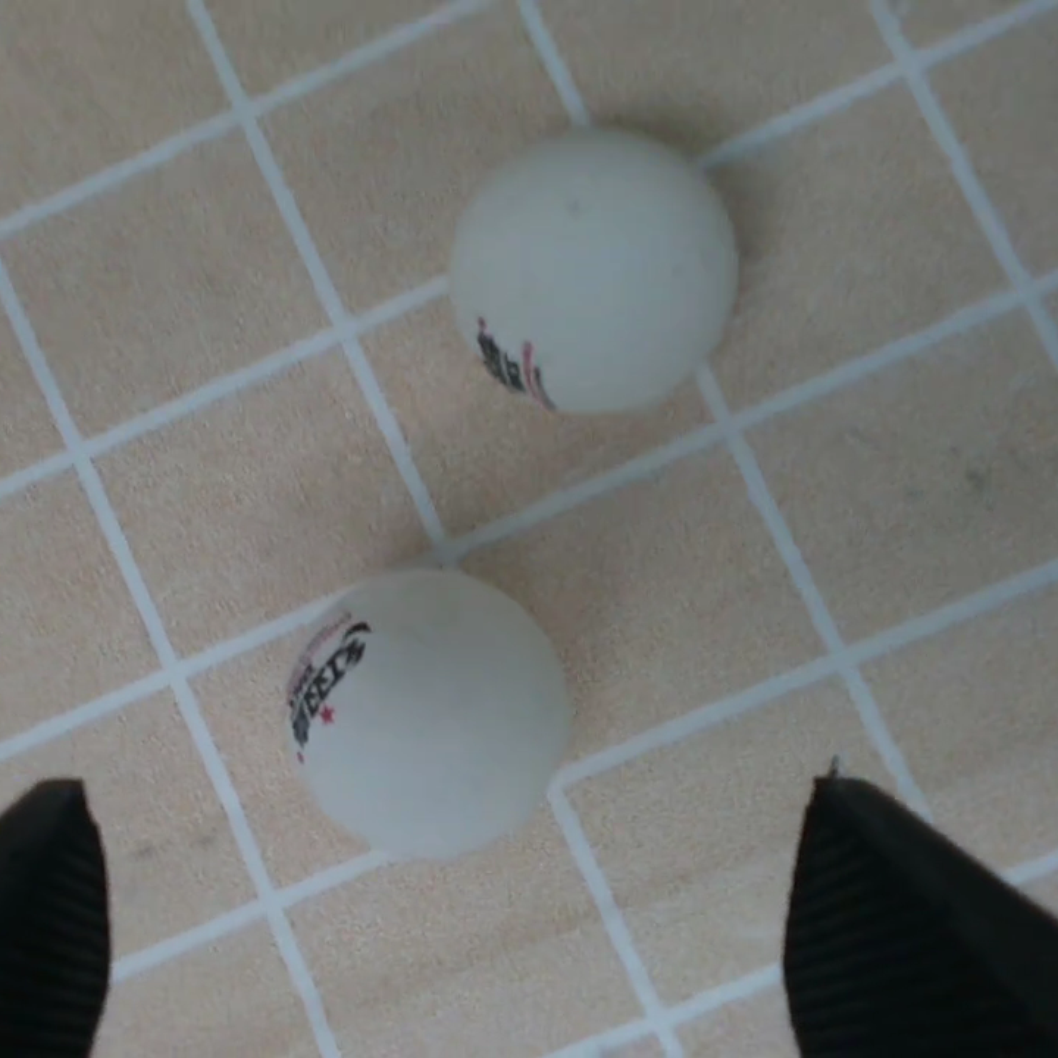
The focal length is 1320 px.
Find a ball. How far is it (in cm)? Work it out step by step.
Position in the image: (592, 276)
Edges: (448, 270), (736, 270)
Size in the image = 736 - 448 = 288 px
True size ≈ 3.8 cm
Distance from the camera = focal length × true size / size in the image = 1320 × 3.8 / 288 = 17.4 cm
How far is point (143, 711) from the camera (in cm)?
21.1
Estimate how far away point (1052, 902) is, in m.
0.196
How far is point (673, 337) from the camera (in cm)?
17.3
